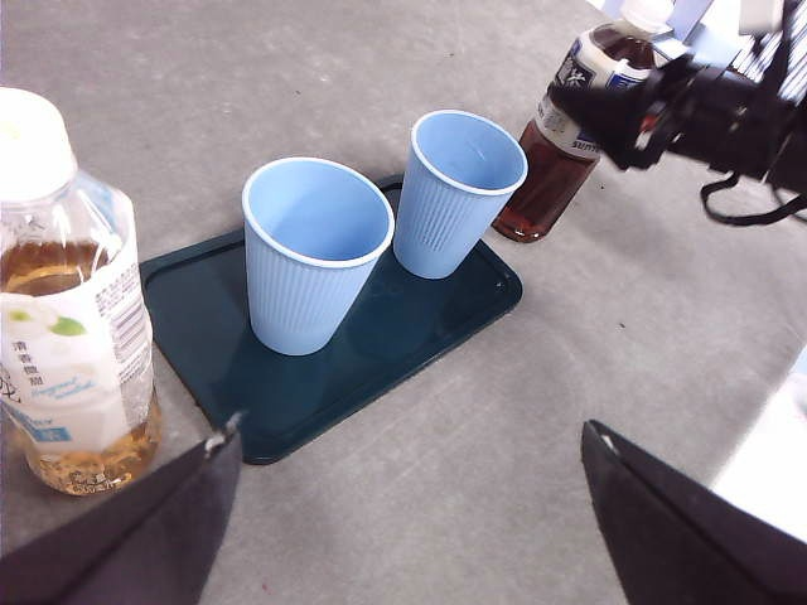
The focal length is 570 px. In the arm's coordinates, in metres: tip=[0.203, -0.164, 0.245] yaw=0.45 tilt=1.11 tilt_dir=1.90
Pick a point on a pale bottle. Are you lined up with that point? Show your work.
Pale bottle: pixel (69, 328)
Where the gripper would land if it went straight down: below the image
Error right in the image ≈ -0.102 m
Error up in the image ≈ 0.062 m
Image right, in the arm's axes = (cos(yaw), sin(yaw)) = (cos(0.45), sin(0.45)) = (0.900, 0.435)
Image up, in the arm's axes = (-sin(yaw), cos(yaw)) = (-0.435, 0.900)
Move = error right * image right + error up * image up = -0.102 * (0.900, 0.435) + 0.062 * (-0.435, 0.900) = (-0.119, 0.011) m
New position = tip + move = (0.203, -0.164) + (-0.119, 0.011) = (0.084, -0.153) m
Distance to move = sqrt((-0.119)^2 + 0.011^2) = 0.120 m
Lined up (within 0.02 m)? 0.120 >= 0.02, so no
